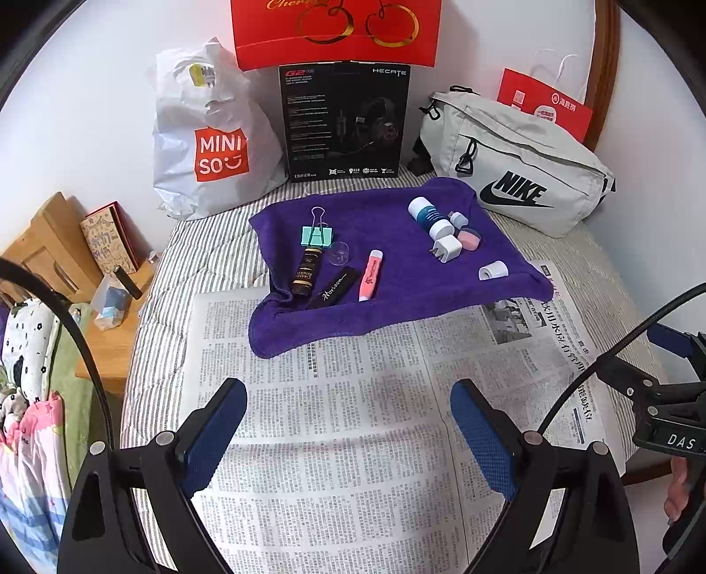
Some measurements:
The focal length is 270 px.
Distance, the teal binder clip at (316, 234) to the black tube at (333, 288)? Give it in metres.
roughly 0.096m
How much distance separates the camera from the pink case at (468, 239)? Give it in metres.
roughly 0.358m
The newspaper at (336, 433) or the wooden nightstand at (138, 335): which one is nearer the camera?
the newspaper
what is distance of the white plug at (448, 248) to the camera
Give it in metres.
roughly 0.334m
Depth reading at the grey Nike bag at (516, 176)? Give it in metres.
roughly 0.358m
